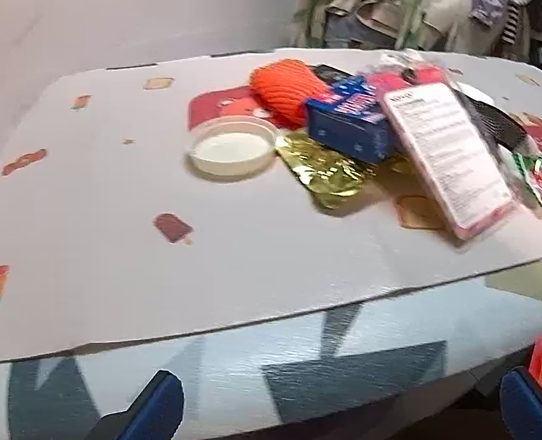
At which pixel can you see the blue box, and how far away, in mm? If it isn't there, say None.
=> (352,125), 314 millimetres
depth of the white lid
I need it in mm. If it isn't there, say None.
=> 388
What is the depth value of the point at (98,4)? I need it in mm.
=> 958
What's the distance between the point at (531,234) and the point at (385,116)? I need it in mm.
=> 166
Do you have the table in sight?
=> yes
